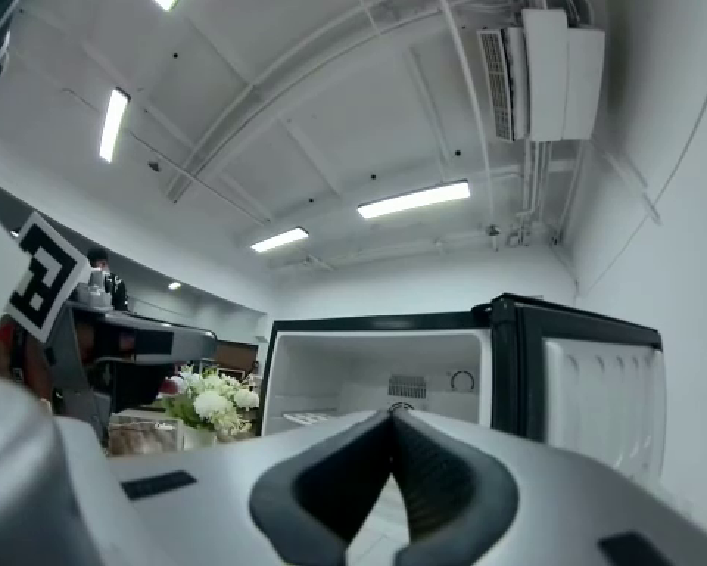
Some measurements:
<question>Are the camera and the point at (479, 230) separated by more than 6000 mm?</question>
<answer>no</answer>
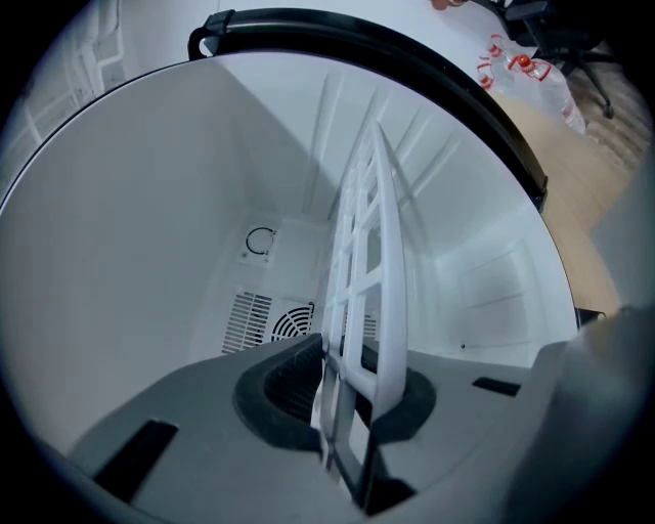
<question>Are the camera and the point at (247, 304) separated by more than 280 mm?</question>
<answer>no</answer>
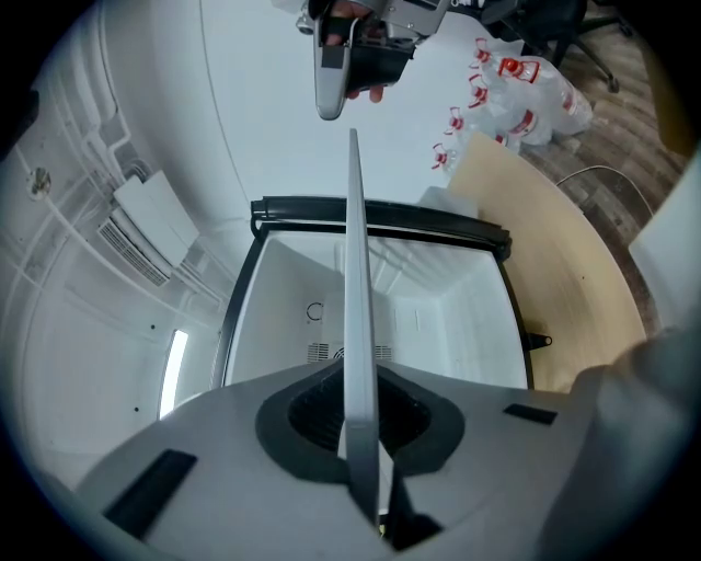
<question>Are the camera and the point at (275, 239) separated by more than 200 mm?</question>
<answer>yes</answer>
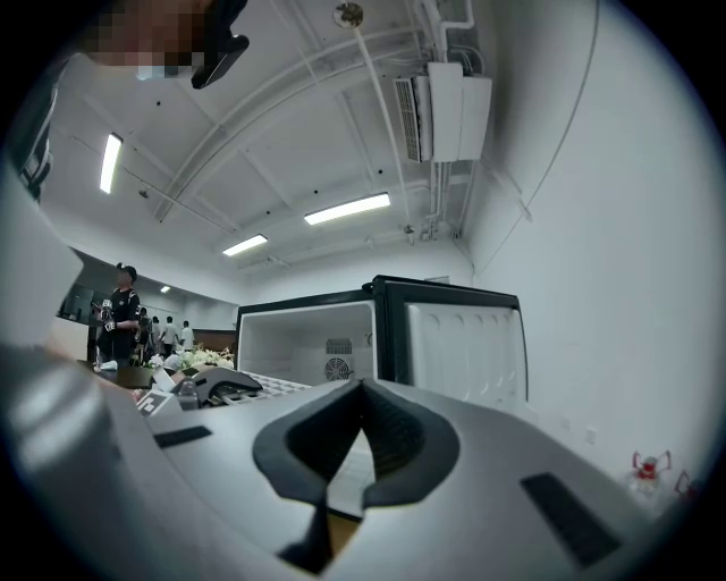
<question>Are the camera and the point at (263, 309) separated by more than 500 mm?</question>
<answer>no</answer>
